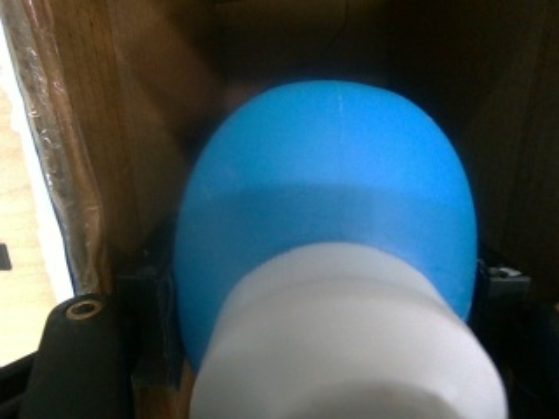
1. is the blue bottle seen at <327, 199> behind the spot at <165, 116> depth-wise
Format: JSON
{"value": false}
